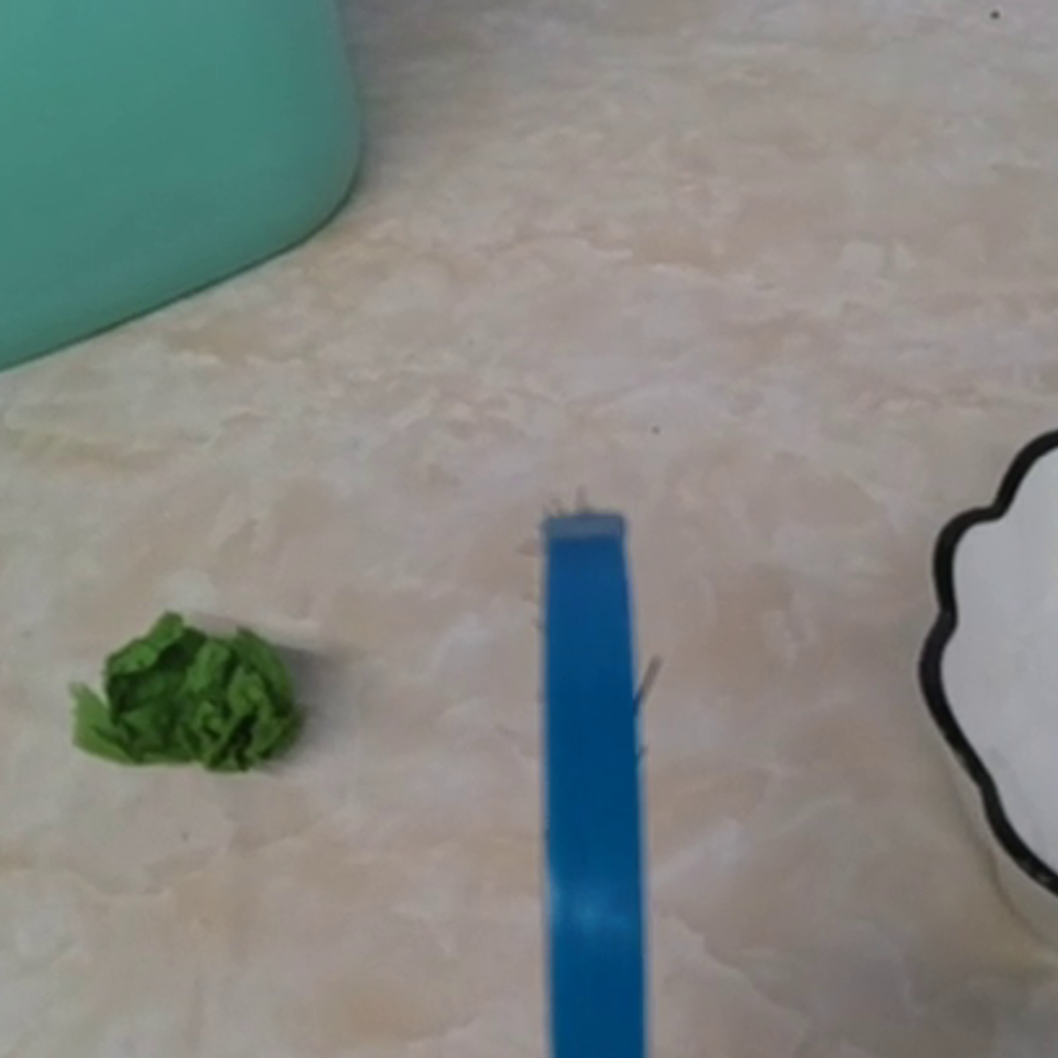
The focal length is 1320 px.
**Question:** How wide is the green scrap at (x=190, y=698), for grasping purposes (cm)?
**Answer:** Looks like 3.2 cm.

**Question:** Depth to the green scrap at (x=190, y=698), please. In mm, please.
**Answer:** It's about 288 mm away.

